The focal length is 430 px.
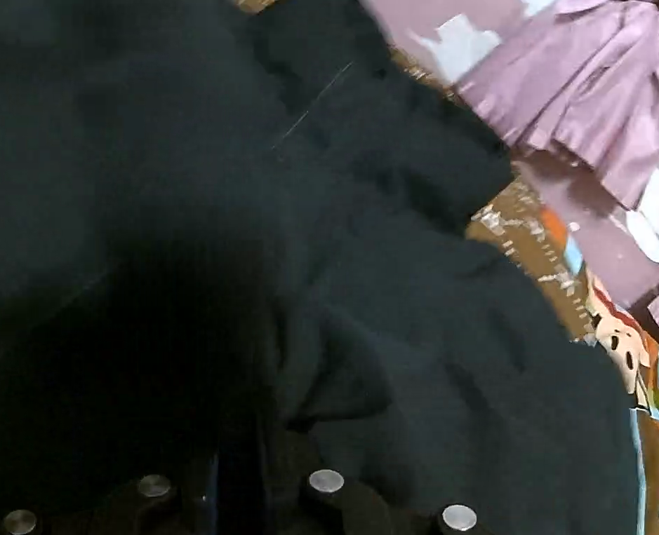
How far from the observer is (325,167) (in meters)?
0.272

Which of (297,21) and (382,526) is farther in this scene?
(297,21)

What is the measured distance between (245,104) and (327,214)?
3.23 inches

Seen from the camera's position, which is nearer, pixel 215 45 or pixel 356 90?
pixel 215 45

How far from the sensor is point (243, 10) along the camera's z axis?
290 millimetres

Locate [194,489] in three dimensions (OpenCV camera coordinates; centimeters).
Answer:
(-2.5, 4.4, 7.4)

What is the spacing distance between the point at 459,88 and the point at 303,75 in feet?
2.506

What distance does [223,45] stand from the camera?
255 millimetres

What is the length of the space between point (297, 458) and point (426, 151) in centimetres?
25.2

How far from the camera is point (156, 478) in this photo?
75 mm

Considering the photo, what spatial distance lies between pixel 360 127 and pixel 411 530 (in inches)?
10.38

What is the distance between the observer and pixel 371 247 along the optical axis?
9.48 inches

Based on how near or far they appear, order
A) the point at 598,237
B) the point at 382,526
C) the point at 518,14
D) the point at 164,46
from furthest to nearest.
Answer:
the point at 598,237
the point at 518,14
the point at 164,46
the point at 382,526

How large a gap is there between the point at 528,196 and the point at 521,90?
16.97 inches

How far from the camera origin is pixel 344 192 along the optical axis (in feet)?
0.868

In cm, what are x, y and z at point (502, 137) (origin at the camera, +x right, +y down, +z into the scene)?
(40.2, -29.0, 88.9)

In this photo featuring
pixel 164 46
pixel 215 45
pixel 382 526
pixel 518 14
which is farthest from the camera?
pixel 518 14

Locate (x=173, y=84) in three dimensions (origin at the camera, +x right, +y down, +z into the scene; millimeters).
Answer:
(-78, -99, 204)

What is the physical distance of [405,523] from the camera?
2.91 inches

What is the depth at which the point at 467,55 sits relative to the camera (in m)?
0.908

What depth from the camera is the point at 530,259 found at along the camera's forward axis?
0.411 m

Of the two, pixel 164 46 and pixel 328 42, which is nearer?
pixel 164 46

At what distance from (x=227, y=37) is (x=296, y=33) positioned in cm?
4.9
